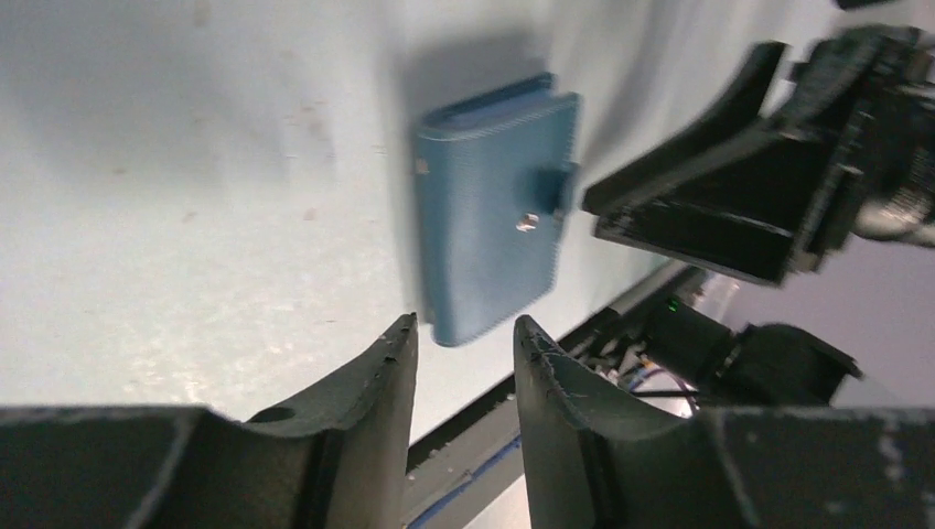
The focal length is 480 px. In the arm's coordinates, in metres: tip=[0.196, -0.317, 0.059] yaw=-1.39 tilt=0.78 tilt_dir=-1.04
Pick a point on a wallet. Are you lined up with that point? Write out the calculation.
Wallet: at (495, 168)
Where the gripper would land if it went straight down: (371, 255)
Gap right in the picture ≈ 0.047 m
Gap up in the picture ≈ 0.026 m
Picture right, in the arm's axes = (cos(yaw), sin(yaw)) = (cos(-1.39), sin(-1.39)) = (0.180, -0.984)
Picture up, in the arm's axes = (-sin(yaw), cos(yaw)) = (0.984, 0.180)
Move = gap right × picture right + gap up × picture up = 0.047 × (0.180, -0.984) + 0.026 × (0.984, 0.180) = (0.034, -0.042) m
Goal = tip + move = (0.196, -0.317) + (0.034, -0.042) = (0.230, -0.359) m
Distance to move = √(0.034² + (-0.042)²) = 0.054 m
Lined up (within 0.02 m)? 0.054 ≥ 0.02, so no
